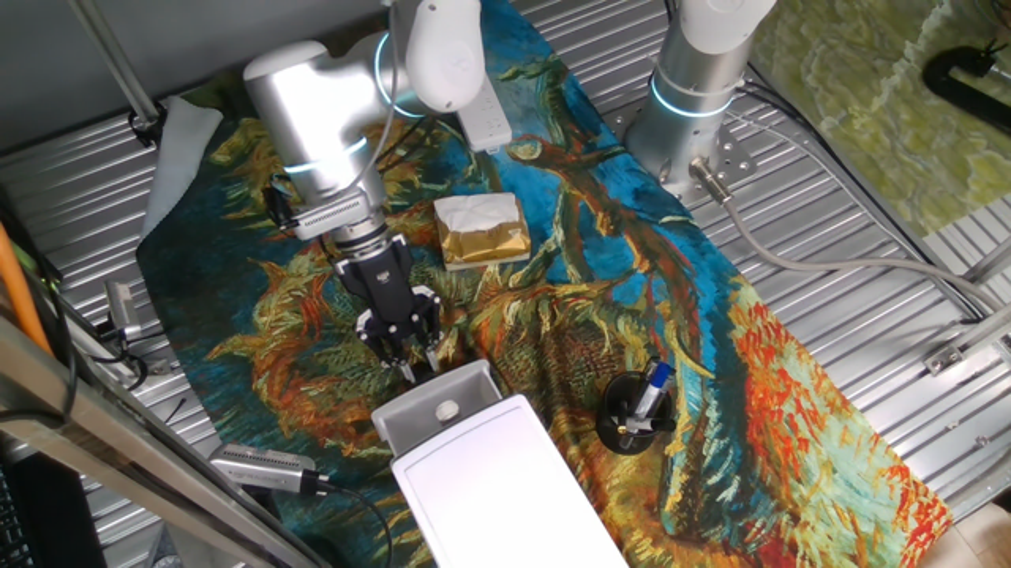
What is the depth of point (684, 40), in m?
0.978
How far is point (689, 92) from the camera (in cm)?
104.2
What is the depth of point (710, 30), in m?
0.941
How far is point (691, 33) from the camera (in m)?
0.961
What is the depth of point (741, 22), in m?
0.916
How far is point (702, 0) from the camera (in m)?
0.905
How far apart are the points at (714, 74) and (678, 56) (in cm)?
5.7
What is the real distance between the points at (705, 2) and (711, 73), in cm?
12.1
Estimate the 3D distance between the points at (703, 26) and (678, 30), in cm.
4.8
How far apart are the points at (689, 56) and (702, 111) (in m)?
0.106
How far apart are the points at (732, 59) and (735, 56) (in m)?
0.006
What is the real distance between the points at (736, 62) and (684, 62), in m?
0.070
